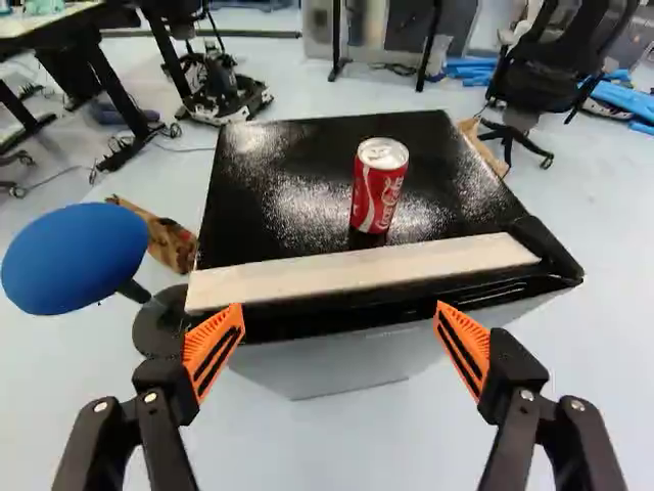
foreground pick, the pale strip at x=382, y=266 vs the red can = red can
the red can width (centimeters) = 5
